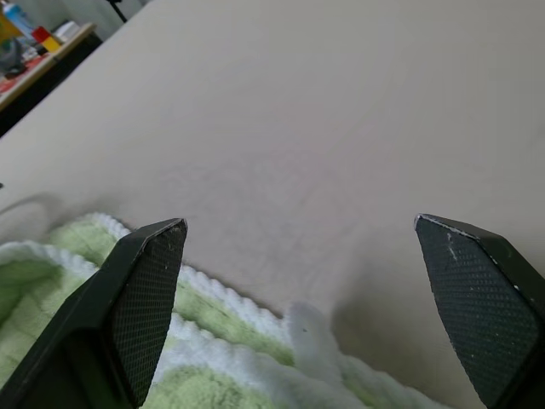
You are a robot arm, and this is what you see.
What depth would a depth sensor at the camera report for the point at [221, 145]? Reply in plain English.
Somewhere near 21.6cm.
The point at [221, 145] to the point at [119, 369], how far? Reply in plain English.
Best guess: 17.0cm.
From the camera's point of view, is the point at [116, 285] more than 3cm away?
yes
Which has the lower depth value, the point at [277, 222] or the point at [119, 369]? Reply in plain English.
The point at [119, 369] is closest.
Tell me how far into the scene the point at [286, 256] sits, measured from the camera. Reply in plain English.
I'd estimate 14.4cm.
